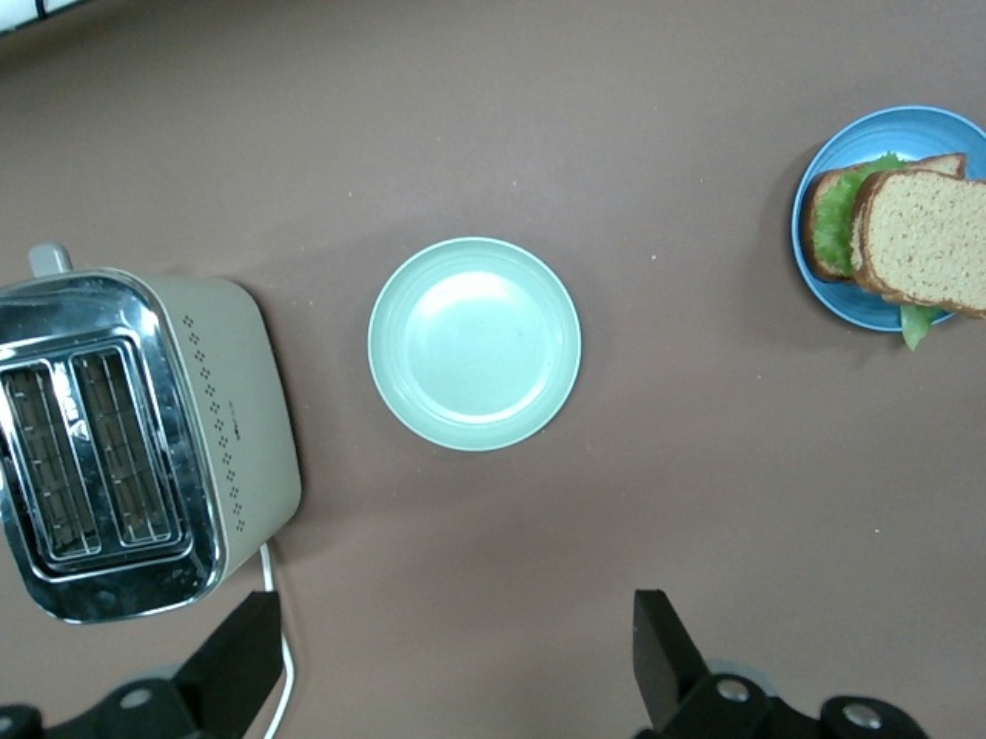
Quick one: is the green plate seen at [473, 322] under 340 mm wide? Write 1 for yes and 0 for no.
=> 1
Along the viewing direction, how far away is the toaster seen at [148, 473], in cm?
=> ~43.1 cm
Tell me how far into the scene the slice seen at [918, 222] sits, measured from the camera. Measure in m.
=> ~0.489 m
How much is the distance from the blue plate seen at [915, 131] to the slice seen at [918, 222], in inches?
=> ~4.6 in
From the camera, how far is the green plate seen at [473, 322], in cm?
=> ~57.1 cm
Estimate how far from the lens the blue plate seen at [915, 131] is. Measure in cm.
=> ~54.2 cm
